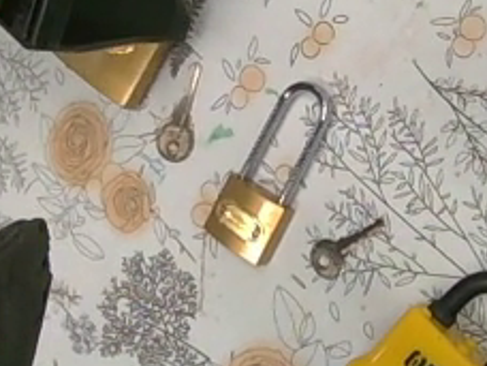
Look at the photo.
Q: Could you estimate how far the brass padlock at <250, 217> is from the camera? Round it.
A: Roughly 0.33 meters
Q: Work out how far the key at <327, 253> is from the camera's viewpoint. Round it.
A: Roughly 0.32 meters
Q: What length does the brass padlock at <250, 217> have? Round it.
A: Roughly 0.07 meters
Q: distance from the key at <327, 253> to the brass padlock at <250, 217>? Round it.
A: Roughly 0.03 meters
